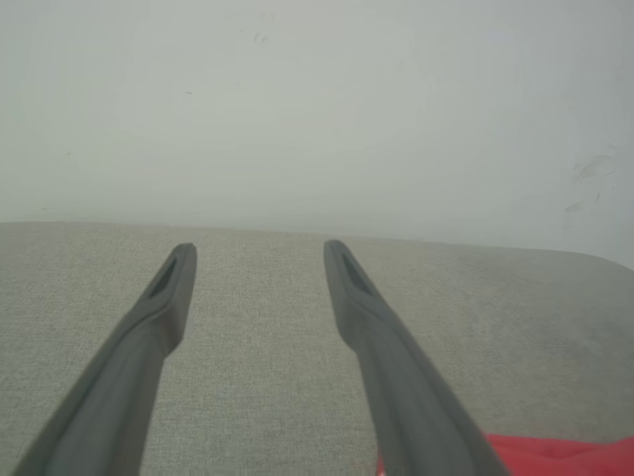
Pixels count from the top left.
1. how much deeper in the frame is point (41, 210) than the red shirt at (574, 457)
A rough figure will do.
291 mm.
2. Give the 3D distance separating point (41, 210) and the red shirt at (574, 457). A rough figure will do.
807 mm.
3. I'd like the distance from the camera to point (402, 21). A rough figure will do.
521 mm.
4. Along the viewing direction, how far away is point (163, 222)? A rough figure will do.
612 mm.
